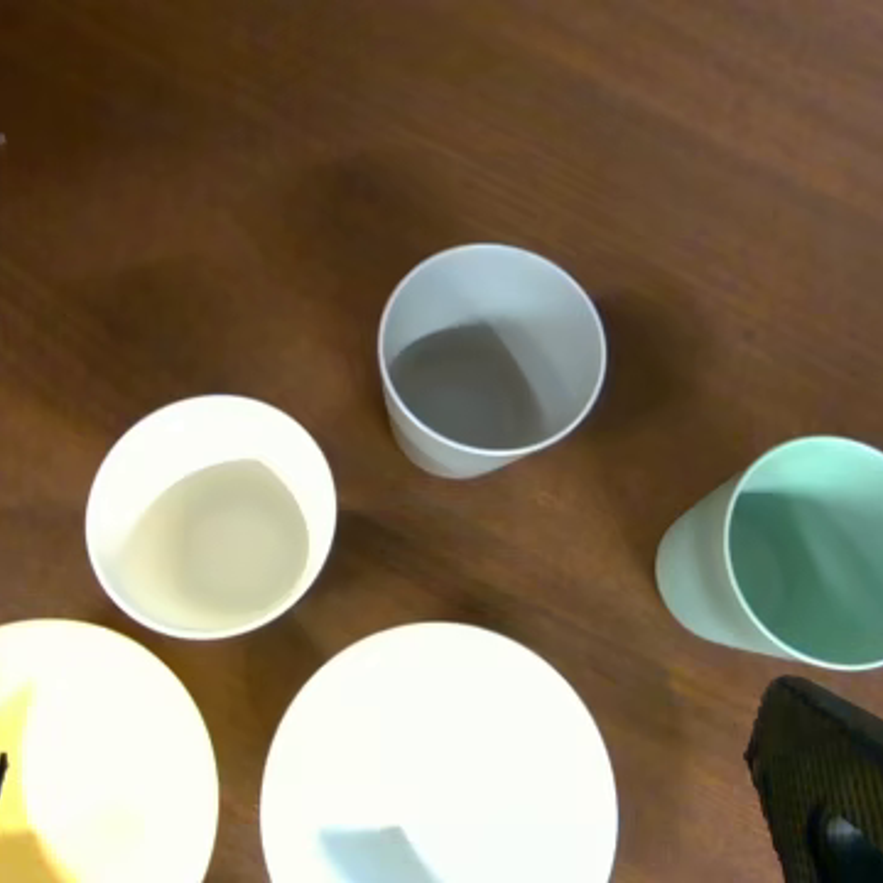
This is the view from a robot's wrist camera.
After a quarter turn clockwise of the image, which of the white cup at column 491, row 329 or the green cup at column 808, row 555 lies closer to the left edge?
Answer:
The green cup.
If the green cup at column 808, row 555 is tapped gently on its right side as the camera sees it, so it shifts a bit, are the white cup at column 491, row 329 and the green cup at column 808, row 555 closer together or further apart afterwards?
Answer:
Closer together.
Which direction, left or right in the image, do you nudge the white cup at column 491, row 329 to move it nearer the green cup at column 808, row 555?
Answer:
Right.
